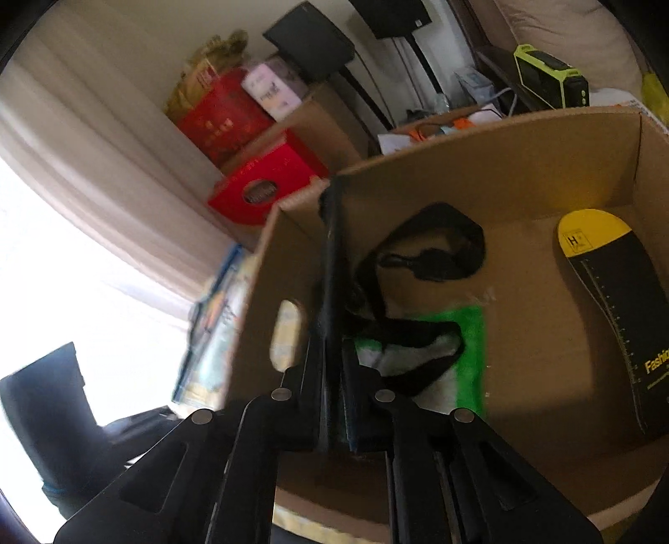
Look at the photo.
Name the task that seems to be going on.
Picking or placing items in a box
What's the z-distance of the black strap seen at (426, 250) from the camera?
237 millimeters.
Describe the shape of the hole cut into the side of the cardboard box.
It is a rounded, elongated oval.
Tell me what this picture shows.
A black gripper reaches over an open cardboard box holding a black strap, a green-edged packet and a black and yellow insole-shaped item, with a bright window, a curtain and red packages in the background.
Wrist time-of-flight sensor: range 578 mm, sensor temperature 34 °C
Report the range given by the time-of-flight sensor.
The time-of-flight sensor gives a range of 578 mm.
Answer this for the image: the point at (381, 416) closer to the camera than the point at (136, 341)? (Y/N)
Y.
